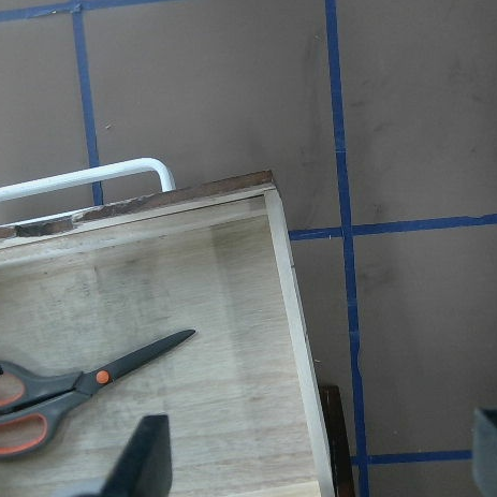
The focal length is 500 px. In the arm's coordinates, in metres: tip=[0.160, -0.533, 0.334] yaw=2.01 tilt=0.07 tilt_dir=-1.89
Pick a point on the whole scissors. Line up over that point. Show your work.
Whole scissors: at (41, 400)
Where the gripper would land: (314, 280)
Error right in the picture ≈ -0.213 m
Error up in the picture ≈ -0.075 m
Picture right, in the arm's axes = (cos(yaw), sin(yaw)) = (cos(2.01), sin(2.01)) = (-0.425, 0.905)
Picture up, in the arm's axes = (-sin(yaw), cos(yaw)) = (-0.905, -0.425)
Move = error right × picture right + error up × picture up = -0.213 × (-0.425, 0.905) + (-0.075) × (-0.905, -0.425) = (0.158, -0.161) m
Target = tip + move = (0.160, -0.533) + (0.158, -0.161) = (0.318, -0.694) m
Distance to move = √(0.158² + (-0.161)²) = 0.226 m
Lined up before the move (within 0.02 m)? 0.226 ≥ 0.02, so no
